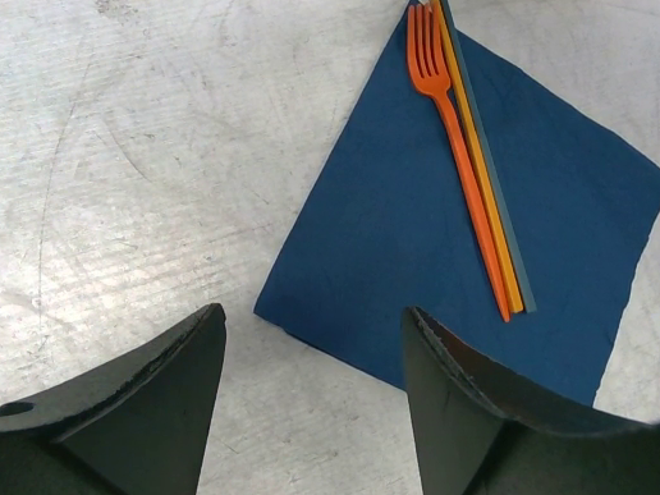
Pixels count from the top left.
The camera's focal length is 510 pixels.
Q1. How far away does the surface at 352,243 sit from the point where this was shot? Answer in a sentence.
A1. In camera coordinates, the surface at 352,243 has a depth of 0.262 meters.

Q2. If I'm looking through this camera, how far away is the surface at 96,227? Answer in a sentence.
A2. The distance from the camera to the surface at 96,227 is 0.233 meters.

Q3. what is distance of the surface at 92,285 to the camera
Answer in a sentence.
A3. Along the camera's viewing axis, the surface at 92,285 is 0.230 meters out.

